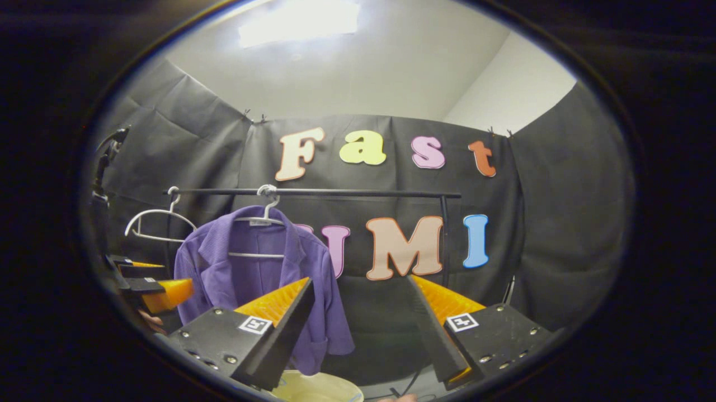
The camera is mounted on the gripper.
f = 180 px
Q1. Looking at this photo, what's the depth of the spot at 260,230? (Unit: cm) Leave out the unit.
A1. 38

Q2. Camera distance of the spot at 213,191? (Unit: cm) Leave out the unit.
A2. 37

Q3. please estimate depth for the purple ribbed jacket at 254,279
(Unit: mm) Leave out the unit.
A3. 339

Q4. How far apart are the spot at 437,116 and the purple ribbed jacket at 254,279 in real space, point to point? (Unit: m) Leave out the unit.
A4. 2.37

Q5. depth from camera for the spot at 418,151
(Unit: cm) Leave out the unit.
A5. 91

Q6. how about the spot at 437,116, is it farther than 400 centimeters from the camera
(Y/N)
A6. N.

